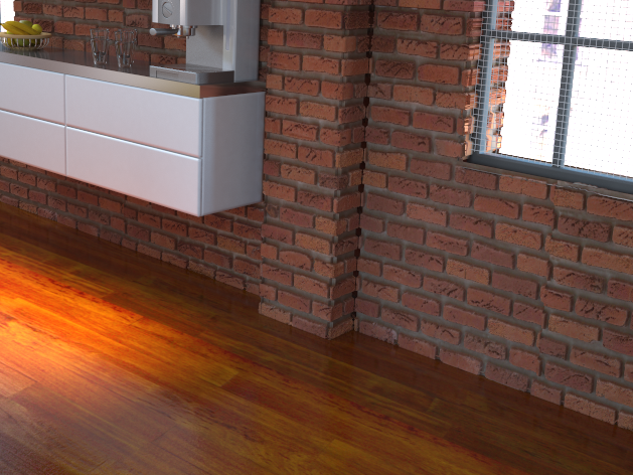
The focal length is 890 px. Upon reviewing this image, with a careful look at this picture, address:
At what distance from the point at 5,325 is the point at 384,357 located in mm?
1344

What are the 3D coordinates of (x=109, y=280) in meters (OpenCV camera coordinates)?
(-0.85, 0.17, 3.66)

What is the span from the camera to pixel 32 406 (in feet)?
8.64

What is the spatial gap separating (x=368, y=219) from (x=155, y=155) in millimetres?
838

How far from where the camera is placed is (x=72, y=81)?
11.6 ft

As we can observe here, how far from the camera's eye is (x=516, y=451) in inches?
98.8

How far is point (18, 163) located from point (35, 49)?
0.78 meters

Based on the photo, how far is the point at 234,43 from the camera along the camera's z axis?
10.5ft

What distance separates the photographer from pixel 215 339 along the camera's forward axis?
10.3ft

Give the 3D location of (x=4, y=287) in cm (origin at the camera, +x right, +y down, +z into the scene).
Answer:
(-123, 19, 353)

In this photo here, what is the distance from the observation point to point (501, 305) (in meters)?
2.84

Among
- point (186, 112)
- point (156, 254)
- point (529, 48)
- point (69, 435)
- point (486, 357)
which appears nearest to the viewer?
point (69, 435)

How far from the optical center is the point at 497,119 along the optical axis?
9.74ft

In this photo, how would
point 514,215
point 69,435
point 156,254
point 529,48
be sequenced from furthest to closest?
point 529,48 > point 156,254 > point 514,215 > point 69,435

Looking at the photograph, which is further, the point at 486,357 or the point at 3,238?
the point at 3,238

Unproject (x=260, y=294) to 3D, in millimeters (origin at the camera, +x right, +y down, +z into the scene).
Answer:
(-212, 212, 3364)

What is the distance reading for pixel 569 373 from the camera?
2.74 meters

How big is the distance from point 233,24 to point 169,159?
1.79 feet

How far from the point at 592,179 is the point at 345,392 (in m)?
1.00

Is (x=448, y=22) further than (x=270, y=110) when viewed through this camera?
No

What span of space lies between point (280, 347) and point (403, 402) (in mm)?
534

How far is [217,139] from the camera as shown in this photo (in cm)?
318
